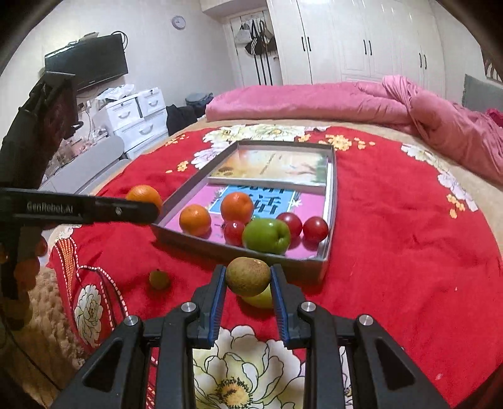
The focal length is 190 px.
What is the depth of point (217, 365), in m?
0.127
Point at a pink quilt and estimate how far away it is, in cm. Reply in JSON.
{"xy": [308, 103], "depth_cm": 62.8}
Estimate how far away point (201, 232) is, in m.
0.230
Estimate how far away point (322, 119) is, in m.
0.637
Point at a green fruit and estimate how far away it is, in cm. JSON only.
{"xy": [262, 235], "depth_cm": 17.4}
